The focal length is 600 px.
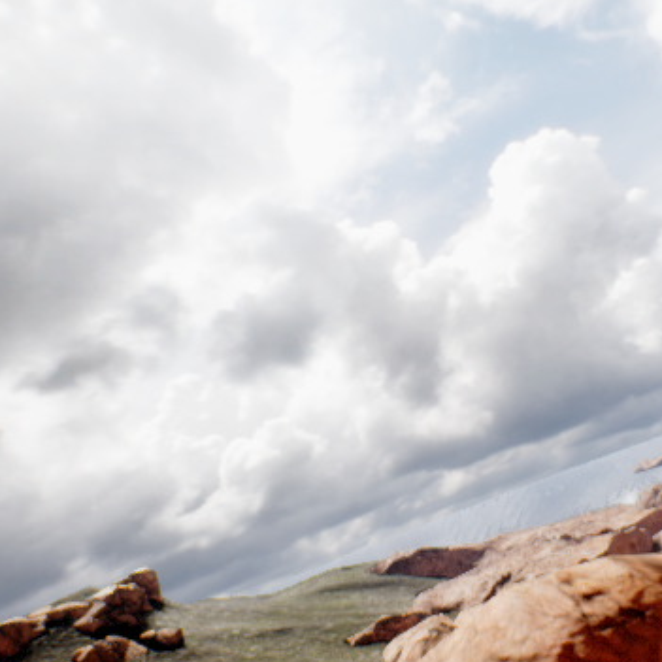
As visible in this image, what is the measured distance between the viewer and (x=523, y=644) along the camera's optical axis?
46.5 feet

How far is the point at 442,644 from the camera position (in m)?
16.1

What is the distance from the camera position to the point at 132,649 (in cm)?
8867

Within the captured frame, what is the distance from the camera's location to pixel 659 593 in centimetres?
1367

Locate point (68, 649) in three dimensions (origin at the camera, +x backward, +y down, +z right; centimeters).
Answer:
(-9023, 4084, -3225)

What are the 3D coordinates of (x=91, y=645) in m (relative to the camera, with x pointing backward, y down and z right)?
(-88.21, 39.73, -28.88)

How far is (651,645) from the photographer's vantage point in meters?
12.7

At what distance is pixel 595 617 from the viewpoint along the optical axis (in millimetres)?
13814

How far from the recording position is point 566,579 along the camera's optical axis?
50.0ft

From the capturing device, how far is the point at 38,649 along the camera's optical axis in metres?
90.5

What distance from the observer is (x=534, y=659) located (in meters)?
13.6

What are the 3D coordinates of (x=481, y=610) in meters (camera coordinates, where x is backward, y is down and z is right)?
(-15.94, 7.22, 4.14)
